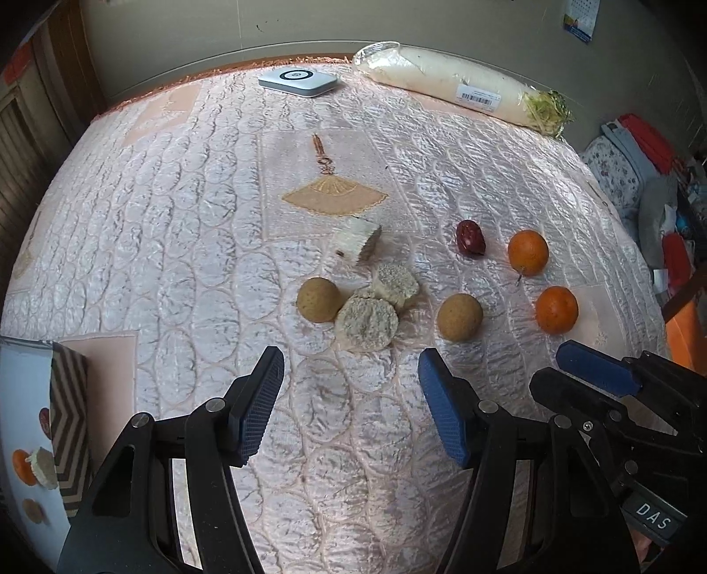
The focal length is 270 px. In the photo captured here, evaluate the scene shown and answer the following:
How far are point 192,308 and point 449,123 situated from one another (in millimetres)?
319

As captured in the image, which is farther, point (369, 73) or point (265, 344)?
point (369, 73)

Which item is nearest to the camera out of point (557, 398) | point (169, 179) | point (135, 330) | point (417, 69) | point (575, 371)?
point (557, 398)

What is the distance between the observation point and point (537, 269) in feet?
0.533

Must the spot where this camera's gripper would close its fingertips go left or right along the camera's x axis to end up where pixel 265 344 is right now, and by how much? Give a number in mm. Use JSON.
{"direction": "left", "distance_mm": 46}

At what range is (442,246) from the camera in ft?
0.599

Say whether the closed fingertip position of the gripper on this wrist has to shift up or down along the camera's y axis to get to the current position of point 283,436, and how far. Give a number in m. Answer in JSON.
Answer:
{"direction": "down", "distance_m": 0.041}

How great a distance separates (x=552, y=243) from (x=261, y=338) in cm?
25.1

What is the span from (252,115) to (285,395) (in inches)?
10.94

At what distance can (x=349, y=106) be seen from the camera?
0.845 feet

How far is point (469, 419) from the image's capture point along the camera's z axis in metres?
0.071

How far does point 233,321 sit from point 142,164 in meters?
0.219

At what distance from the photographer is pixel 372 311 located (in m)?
0.136

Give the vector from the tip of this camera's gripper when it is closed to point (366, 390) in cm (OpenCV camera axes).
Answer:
(0.9, 1.9, 0.6)

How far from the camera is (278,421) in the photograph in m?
0.125

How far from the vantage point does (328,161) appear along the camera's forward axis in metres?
0.210

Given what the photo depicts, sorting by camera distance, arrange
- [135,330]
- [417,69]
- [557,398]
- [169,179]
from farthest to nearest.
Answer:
[417,69]
[169,179]
[135,330]
[557,398]

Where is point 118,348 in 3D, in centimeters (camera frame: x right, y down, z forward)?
(-15.1, 3.9, 12.7)

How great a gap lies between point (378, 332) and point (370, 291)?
0.072 ft

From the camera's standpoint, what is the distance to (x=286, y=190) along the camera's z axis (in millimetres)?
192

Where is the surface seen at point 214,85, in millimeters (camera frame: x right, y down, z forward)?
(-198, -299, 280)

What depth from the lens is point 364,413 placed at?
5.17 inches

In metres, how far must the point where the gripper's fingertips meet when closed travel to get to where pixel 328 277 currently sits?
0.054

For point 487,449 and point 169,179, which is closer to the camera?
point 487,449

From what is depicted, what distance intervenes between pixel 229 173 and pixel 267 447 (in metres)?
0.202

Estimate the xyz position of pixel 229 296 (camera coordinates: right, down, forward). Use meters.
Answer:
(-0.072, 0.005, 0.152)

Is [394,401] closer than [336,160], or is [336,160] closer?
[394,401]
